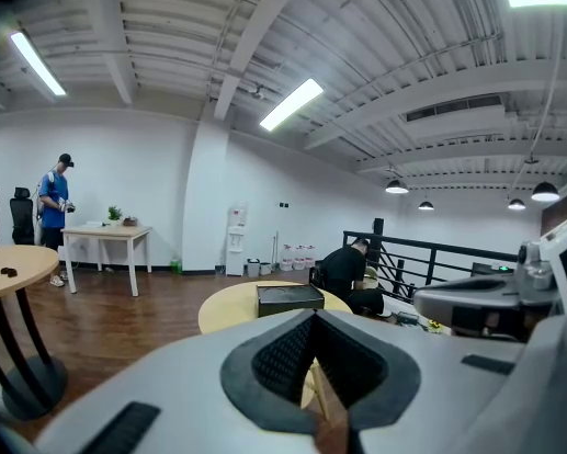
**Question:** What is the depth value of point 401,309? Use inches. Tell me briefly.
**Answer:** Along the camera's viewing axis, point 401,309 is 63.2 inches out.

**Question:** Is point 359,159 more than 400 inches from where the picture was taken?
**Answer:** no

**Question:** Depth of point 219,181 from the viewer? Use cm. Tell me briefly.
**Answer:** From where the picture was taken, point 219,181 is about 272.0 centimetres away.

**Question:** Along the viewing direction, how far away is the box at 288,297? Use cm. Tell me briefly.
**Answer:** The distance between the lens and the box at 288,297 is 57.3 centimetres.

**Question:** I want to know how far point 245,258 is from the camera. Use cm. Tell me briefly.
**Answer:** The distance from the camera to point 245,258 is 315.5 centimetres.

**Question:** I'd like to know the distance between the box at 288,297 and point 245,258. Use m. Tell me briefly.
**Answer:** The distance from the box at 288,297 to point 245,258 is 2.710 metres.

